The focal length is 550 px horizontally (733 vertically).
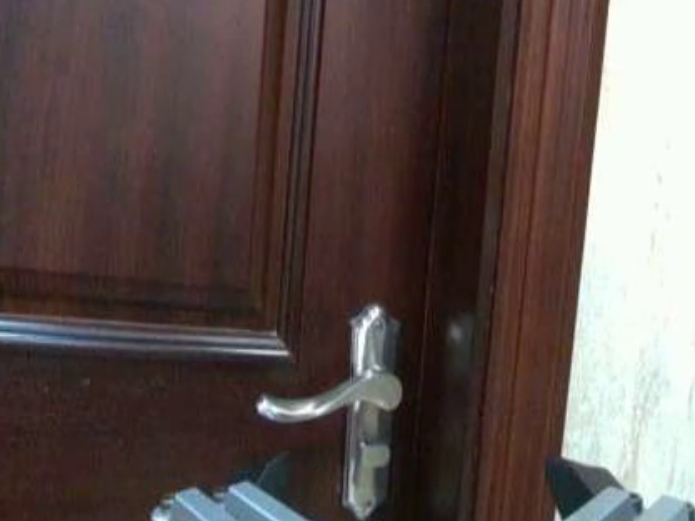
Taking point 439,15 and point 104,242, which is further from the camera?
point 439,15

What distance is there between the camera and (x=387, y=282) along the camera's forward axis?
1.588 feet

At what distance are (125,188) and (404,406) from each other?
0.266 meters

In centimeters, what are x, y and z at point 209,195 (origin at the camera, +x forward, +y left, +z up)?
(44.8, 10.9, 3.9)

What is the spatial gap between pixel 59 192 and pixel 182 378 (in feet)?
0.454

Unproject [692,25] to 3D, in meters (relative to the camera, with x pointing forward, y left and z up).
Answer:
(0.431, -0.287, 0.147)

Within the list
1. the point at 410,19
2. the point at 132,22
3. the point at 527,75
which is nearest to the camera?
the point at 527,75

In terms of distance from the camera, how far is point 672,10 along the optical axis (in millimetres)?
425

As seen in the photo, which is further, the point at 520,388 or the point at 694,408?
the point at 694,408

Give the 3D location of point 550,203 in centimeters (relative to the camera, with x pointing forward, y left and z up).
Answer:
(39.0, -15.1, 3.2)

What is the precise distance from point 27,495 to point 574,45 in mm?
481

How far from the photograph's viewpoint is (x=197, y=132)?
44.3cm

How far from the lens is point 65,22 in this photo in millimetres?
417

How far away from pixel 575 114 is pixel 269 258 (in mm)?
257

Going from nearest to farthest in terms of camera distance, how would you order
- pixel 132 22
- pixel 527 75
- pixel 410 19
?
pixel 527 75 < pixel 132 22 < pixel 410 19

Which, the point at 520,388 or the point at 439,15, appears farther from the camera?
the point at 439,15

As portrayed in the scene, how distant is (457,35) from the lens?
46.5 centimetres

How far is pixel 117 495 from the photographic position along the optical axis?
0.442 meters

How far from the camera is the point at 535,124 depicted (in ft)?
1.280

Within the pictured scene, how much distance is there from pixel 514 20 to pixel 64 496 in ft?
1.438

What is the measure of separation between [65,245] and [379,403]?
25.7 centimetres

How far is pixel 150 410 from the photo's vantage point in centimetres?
44.4

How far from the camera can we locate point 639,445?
0.440m
